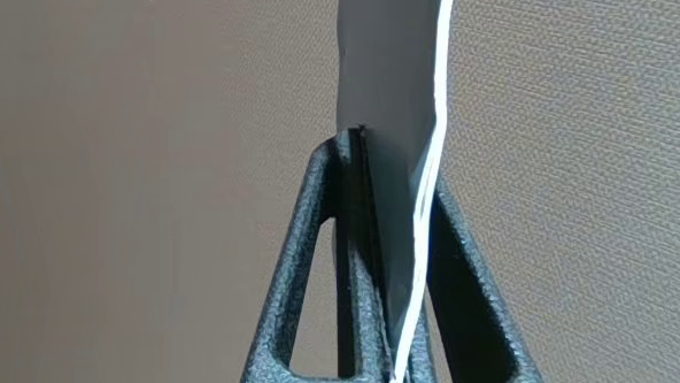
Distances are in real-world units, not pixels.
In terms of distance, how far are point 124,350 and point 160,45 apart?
170mm

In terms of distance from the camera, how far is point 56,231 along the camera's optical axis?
0.404 metres

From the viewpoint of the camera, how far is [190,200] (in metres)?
0.318

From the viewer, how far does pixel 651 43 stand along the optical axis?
183 millimetres

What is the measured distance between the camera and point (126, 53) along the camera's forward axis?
32.1 centimetres

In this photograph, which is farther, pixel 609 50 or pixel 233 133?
pixel 233 133

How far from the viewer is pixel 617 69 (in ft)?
0.623

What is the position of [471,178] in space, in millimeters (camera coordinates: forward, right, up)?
(225, 39, 4)

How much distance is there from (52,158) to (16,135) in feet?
0.129

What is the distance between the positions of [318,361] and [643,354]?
0.129 metres

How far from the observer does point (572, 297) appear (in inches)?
8.38

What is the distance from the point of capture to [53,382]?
45.7 cm

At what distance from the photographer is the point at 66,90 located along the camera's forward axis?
36.3 centimetres

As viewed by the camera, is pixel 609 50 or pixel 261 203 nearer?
pixel 609 50

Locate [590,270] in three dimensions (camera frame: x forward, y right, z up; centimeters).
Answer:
(20.7, 6.8, -2.2)

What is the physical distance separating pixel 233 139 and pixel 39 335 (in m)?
0.246

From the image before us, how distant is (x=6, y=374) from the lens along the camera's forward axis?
1.667 ft

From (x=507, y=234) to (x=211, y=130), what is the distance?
13.1cm

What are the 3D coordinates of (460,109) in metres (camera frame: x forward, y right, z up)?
(0.222, 0.035, 0.024)
